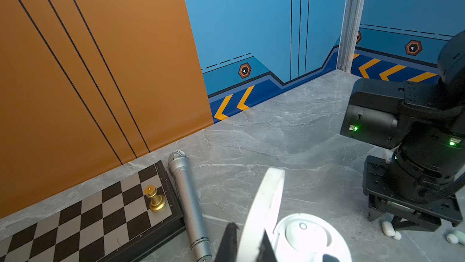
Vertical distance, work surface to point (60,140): 0.10 metres
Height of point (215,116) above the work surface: 0.00 metres
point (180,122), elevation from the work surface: 0.03 metres
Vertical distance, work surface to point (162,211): 0.04 metres
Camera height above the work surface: 0.35 metres
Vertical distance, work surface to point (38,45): 0.29 metres
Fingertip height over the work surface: 0.25 metres
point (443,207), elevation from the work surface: 0.10 metres
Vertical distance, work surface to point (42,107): 0.18 metres
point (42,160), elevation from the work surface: 0.08 metres
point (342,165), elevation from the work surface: 0.00 metres
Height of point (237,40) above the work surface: 0.20 metres
